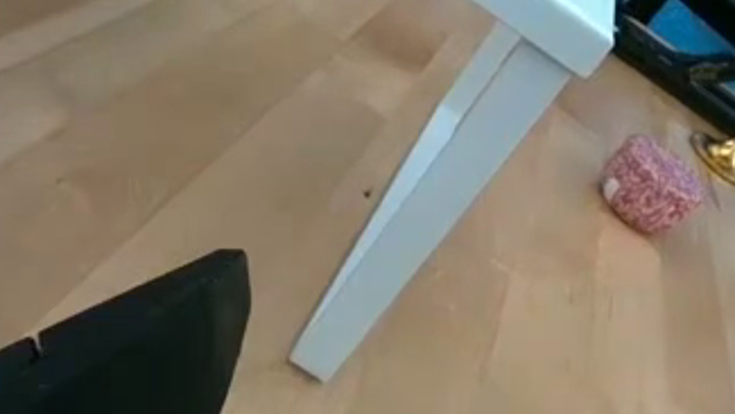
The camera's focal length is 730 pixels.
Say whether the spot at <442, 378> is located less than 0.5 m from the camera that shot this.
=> yes
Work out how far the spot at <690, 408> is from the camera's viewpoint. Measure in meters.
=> 0.357
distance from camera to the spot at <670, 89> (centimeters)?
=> 71.8
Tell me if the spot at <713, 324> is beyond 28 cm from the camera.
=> yes
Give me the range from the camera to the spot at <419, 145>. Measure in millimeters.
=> 402
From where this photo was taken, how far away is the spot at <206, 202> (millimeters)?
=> 294
